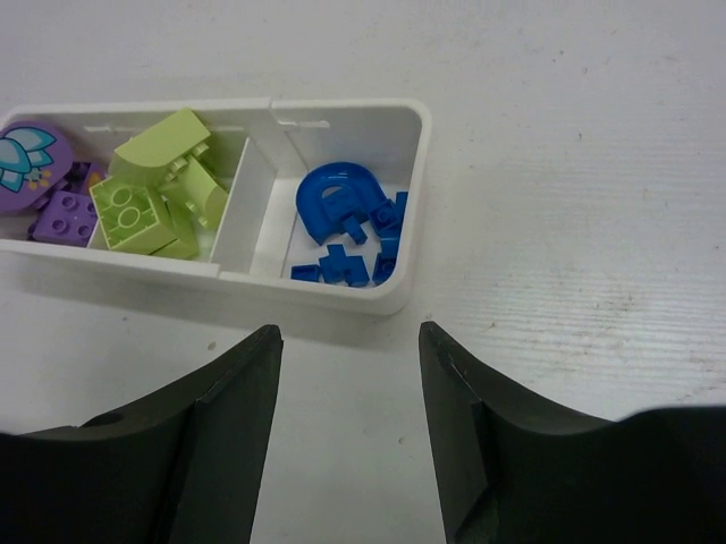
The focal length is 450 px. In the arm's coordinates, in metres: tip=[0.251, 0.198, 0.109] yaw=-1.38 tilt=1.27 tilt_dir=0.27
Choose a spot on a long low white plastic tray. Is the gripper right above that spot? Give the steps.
Long low white plastic tray: at (268, 142)
Where the gripper would land: (405, 376)
Error right in the image: about -0.066 m
Error up in the image: about 0.130 m
Image right, in the arm's axes = (cos(yaw), sin(yaw)) = (cos(-1.38), sin(-1.38)) = (0.190, -0.982)
Image up, in the arm's axes = (-sin(yaw), cos(yaw)) = (0.982, 0.190)
Move = error right * image right + error up * image up = -0.066 * (0.190, -0.982) + 0.130 * (0.982, 0.190) = (0.115, 0.090) m
New position = tip + move = (0.251, 0.198) + (0.115, 0.090) = (0.366, 0.288) m
Distance to move = sqrt(0.115^2 + 0.090^2) = 0.146 m
Lined up (within 0.02 m)? 0.146 >= 0.02, so no
